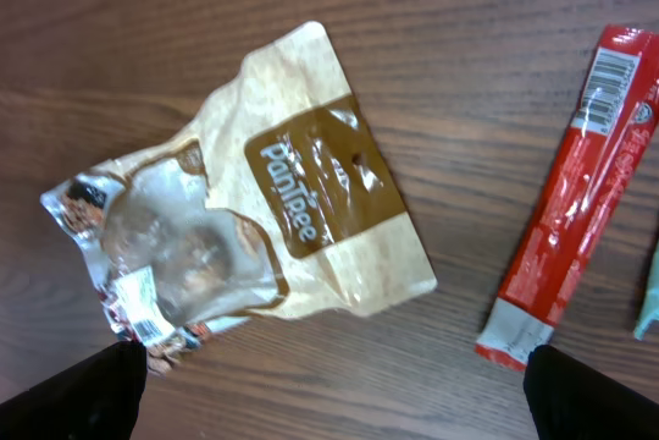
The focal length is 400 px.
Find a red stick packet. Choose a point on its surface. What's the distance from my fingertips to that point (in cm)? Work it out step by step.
Where the fingertips would meet: pixel (337, 364), depth ≈ 9.5 cm
Red stick packet: pixel (643, 60), depth ≈ 15.7 cm
Forward = object depth − fingertip depth = 15.7 − 9.5 = 6.2 cm
Right of the fingertips ≈ 12.3 cm
Down from the fingertips ≈ -9.8 cm
Total distance = √(forward² + right² + down²) = √(6.2² + 12.3² + (-9.8)²) = 16.9 cm
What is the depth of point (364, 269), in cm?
21.3
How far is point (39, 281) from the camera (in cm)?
35.3
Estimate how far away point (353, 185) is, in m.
0.207
